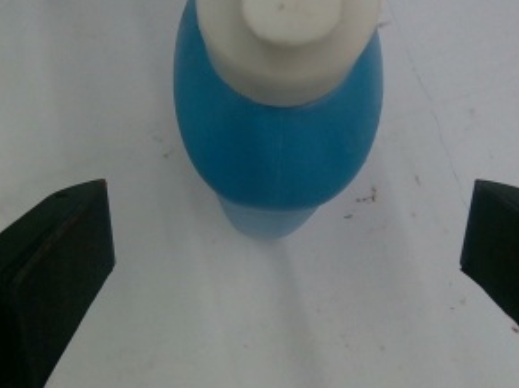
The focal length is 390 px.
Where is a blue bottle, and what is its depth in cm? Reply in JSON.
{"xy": [278, 58], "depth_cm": 6.0}
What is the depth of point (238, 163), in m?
0.089
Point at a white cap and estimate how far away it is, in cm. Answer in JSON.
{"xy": [289, 9], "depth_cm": 5.7}
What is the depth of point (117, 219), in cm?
25.0
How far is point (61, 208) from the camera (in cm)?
7.9
